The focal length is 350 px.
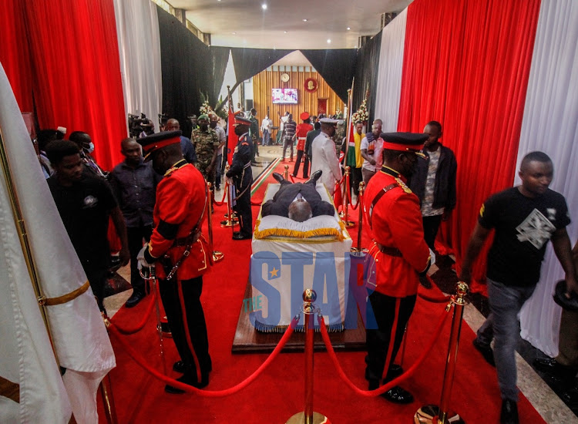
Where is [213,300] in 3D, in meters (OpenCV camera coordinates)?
(-0.80, 0.93, 3.74)

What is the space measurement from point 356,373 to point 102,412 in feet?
5.85

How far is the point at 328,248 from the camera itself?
2.82 meters

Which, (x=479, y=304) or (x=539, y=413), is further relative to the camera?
(x=479, y=304)

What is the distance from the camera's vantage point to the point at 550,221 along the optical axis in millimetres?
2088

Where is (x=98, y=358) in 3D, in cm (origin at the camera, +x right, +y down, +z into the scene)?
(-57, 44, 107)

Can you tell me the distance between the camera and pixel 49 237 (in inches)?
36.8

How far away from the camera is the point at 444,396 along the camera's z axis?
2088mm

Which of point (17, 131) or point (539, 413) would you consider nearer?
point (17, 131)

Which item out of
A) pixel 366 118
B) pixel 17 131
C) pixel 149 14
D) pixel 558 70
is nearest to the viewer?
pixel 17 131

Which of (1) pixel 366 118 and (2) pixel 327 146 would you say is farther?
(1) pixel 366 118

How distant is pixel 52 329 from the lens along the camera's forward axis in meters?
0.99

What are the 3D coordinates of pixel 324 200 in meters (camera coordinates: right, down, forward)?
(0.39, -0.13, 3.96)

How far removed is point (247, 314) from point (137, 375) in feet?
3.36

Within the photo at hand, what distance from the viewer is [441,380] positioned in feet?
8.59

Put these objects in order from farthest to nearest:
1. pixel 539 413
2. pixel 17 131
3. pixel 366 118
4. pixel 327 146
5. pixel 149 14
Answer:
pixel 366 118 > pixel 149 14 > pixel 327 146 > pixel 539 413 > pixel 17 131

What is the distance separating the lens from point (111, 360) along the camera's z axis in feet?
3.67

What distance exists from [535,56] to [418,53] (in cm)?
327

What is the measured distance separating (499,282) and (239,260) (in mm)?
3228

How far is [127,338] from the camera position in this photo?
3154 mm

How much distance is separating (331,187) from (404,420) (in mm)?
3814

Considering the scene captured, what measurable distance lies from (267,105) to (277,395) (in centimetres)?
2086

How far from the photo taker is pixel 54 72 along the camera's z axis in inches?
157
